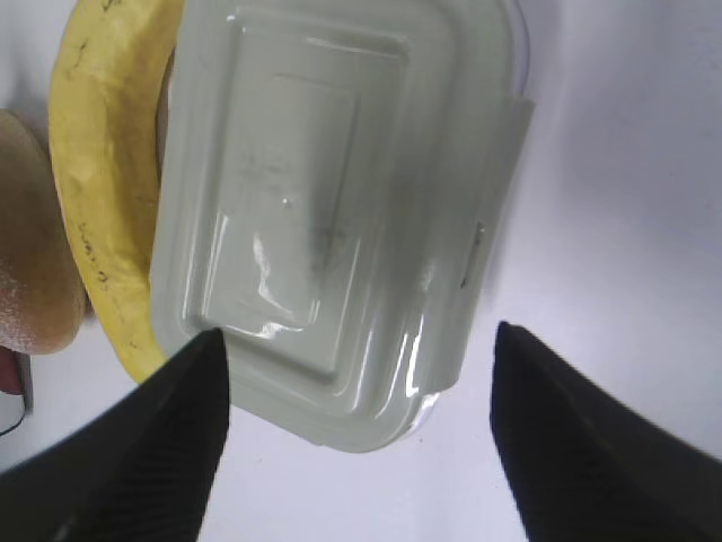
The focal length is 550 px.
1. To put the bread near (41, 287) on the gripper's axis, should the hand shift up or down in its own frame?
down
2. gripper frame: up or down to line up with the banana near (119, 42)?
up
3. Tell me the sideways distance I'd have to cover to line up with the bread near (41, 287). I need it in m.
0.136 m to the left
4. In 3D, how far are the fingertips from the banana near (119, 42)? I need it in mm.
165 mm
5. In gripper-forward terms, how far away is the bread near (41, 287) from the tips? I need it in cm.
11.9 cm
